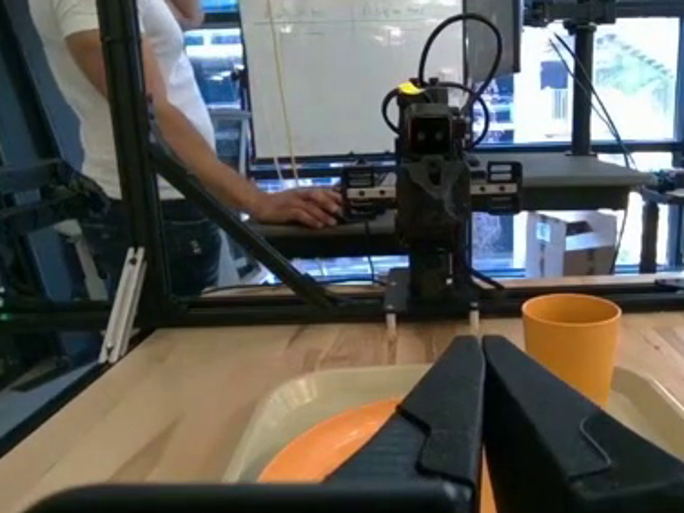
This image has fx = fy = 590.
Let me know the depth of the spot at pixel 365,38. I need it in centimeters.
331.1 cm.
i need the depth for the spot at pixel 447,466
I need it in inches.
2.4 in.
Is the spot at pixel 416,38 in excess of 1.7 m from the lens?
Yes.
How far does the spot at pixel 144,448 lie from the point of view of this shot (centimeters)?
52.3 cm.
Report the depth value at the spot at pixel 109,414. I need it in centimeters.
59.0 cm.
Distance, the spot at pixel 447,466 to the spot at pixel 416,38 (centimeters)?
346.1 cm.
